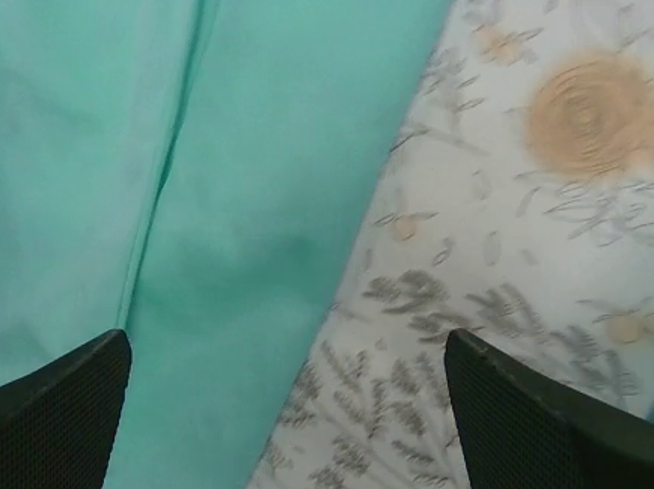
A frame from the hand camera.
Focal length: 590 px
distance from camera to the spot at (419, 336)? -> Around 24.0 centimetres
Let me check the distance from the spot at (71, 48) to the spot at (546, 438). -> Around 26.3 centimetres
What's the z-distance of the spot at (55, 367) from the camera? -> Around 11.1 centimetres
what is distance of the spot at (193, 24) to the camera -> Around 25.5 centimetres
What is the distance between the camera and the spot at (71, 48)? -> Around 27.0 centimetres
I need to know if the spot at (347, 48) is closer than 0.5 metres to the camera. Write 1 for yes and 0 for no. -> 1
